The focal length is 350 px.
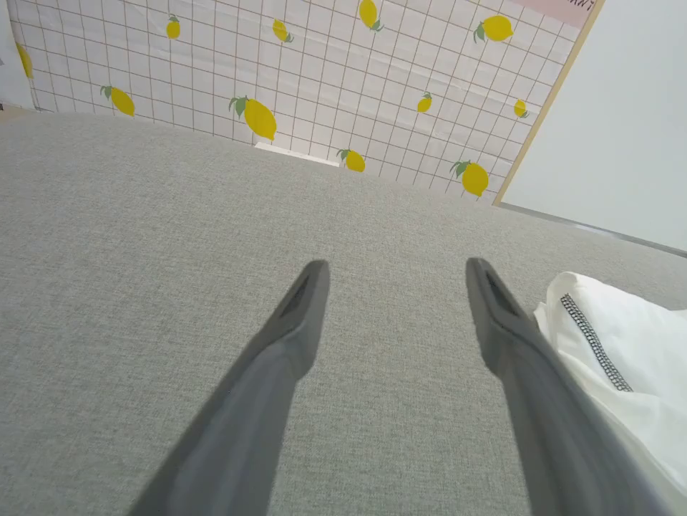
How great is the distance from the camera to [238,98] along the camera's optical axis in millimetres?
896

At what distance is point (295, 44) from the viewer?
80.2 centimetres

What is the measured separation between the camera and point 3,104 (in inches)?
38.06

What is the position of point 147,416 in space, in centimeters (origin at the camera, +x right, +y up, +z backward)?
(-9.7, -7.9, -18.6)

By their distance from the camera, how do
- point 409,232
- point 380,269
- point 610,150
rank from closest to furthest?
point 380,269 → point 409,232 → point 610,150

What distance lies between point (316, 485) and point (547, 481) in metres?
0.138

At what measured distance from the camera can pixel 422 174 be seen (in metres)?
0.970

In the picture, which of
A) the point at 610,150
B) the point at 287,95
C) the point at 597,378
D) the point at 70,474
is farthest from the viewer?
the point at 610,150

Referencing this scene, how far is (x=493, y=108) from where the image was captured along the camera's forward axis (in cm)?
83.8

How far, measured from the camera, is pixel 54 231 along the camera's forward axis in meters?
0.267

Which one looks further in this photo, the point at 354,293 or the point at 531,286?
the point at 531,286

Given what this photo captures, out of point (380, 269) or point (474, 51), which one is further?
point (474, 51)

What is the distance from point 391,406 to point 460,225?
24.2 centimetres

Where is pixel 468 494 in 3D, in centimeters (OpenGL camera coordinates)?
(6.6, -12.5, -18.2)

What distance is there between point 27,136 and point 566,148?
124.8 centimetres

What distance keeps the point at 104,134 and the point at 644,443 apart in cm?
54.5

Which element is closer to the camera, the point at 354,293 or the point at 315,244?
the point at 354,293

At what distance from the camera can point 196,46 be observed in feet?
2.725

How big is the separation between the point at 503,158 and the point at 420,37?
37.7cm

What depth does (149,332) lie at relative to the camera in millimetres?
219

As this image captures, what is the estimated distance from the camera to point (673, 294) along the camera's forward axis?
374 mm

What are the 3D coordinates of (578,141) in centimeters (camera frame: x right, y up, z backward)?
(74.2, 37.0, -102.4)

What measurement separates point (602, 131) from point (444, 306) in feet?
3.644
